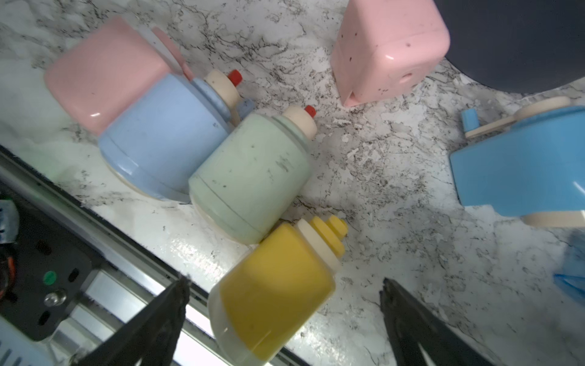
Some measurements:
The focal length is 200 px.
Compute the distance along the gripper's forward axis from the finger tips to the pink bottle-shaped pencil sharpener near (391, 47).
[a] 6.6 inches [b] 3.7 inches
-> [b] 3.7 inches
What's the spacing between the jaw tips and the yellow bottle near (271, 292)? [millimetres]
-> 10 millimetres
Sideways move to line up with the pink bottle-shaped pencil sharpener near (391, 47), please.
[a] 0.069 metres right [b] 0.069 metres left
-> [a] 0.069 metres right
